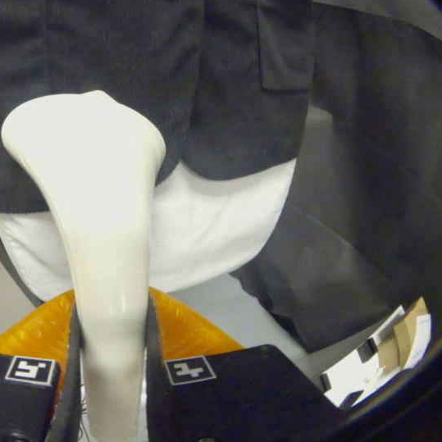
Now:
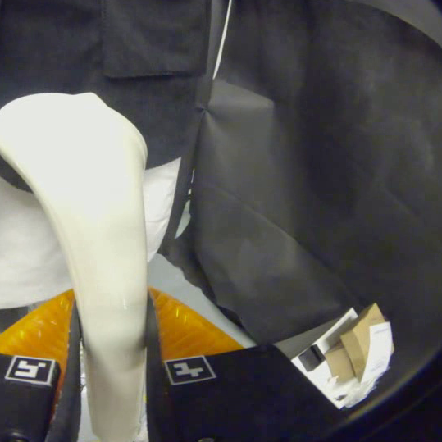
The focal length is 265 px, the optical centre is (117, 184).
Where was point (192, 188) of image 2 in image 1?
hidden
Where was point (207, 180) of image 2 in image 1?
hidden
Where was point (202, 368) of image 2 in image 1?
on the gripper
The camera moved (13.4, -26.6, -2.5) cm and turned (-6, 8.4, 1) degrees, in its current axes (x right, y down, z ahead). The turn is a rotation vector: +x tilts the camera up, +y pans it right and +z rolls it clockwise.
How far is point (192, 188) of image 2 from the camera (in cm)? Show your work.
Match in image 1: hidden, so can't triangulate
Depth by eye: about 94.3 cm
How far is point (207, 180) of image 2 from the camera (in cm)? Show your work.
Match in image 1: hidden, so can't triangulate
Depth by eye: about 87.3 cm
